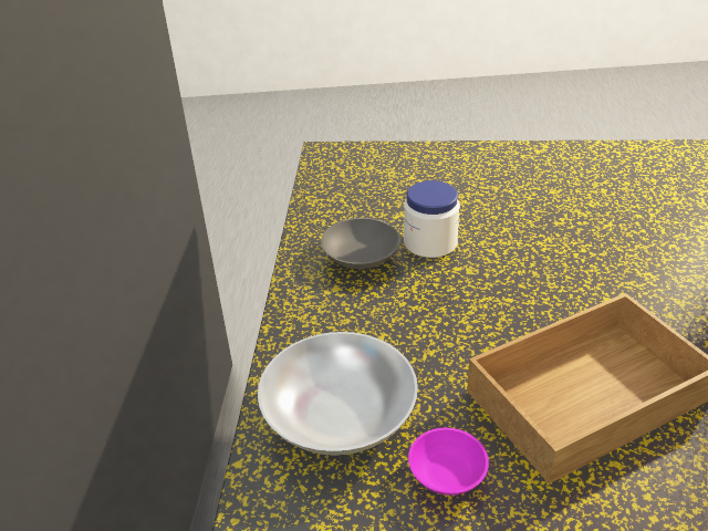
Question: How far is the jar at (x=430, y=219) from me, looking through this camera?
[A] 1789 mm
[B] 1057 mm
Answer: [B]

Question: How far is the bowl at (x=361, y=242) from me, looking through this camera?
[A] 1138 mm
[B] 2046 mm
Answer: [A]

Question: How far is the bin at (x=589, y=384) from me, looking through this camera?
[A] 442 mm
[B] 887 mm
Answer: [B]

